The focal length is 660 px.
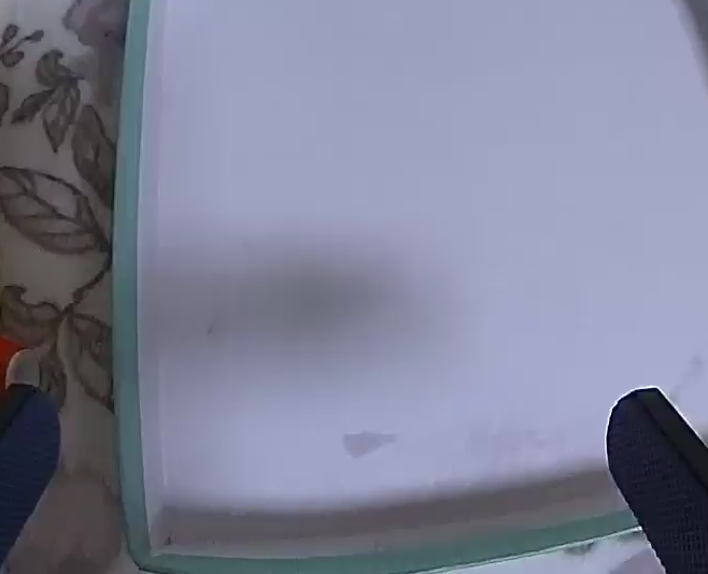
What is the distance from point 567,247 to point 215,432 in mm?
125

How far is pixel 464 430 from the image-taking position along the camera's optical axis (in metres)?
0.195

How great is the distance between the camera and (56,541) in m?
0.186

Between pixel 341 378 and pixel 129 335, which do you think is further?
pixel 341 378

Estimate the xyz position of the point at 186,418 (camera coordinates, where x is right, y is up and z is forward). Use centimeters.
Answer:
(-5.0, -4.1, 19.5)

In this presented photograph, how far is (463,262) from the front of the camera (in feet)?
0.682

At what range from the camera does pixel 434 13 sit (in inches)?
9.12

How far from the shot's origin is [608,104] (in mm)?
223

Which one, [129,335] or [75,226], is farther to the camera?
[75,226]

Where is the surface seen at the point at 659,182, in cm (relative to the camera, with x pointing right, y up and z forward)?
(10.8, 3.4, 21.5)

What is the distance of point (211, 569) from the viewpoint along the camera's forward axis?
0.530ft

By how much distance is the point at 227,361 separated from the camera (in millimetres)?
200

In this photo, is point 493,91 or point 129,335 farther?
point 493,91

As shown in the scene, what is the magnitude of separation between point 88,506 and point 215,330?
71mm

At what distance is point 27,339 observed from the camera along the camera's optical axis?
20.3cm

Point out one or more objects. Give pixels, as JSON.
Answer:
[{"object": "teal-rimmed white tray", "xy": [145, 106]}]

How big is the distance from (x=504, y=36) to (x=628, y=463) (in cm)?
17.9

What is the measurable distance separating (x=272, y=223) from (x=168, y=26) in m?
0.091
